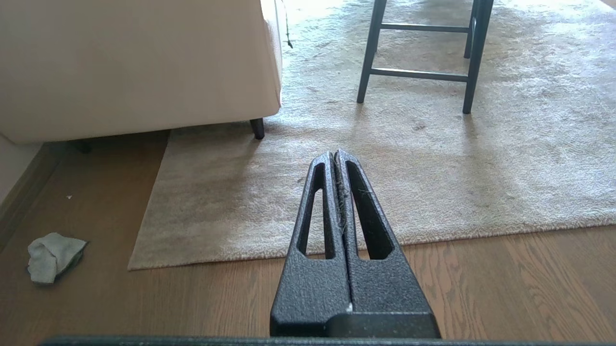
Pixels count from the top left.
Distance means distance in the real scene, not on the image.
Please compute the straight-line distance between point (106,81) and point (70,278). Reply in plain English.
Point (70,278) lies at a distance from point (106,81) of about 20.7 inches.
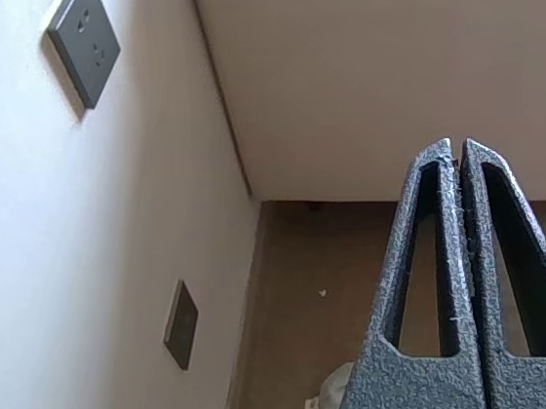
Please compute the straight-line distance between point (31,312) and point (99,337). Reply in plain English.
Point (99,337) lies at a distance from point (31,312) of about 4.6 inches.
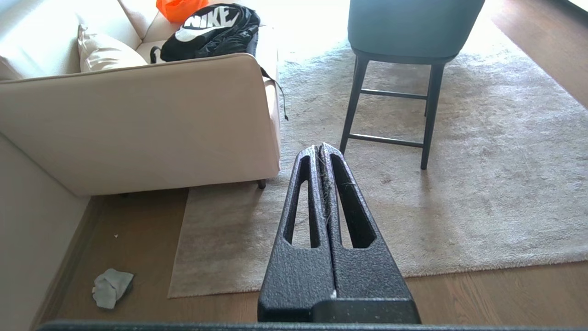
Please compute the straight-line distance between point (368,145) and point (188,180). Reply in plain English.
Point (188,180) lies at a distance from point (368,145) of about 32.5 inches.
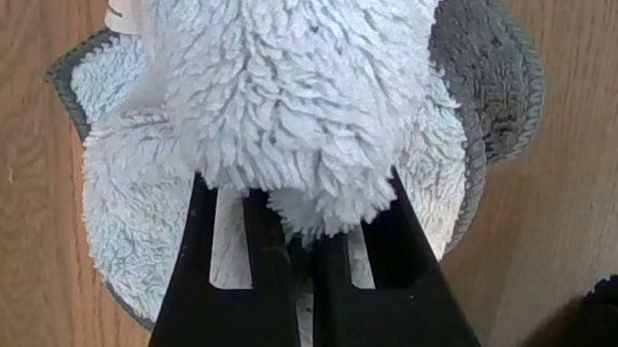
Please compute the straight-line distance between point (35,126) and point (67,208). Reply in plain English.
Point (67,208) lies at a distance from point (35,126) of about 2.9 inches.
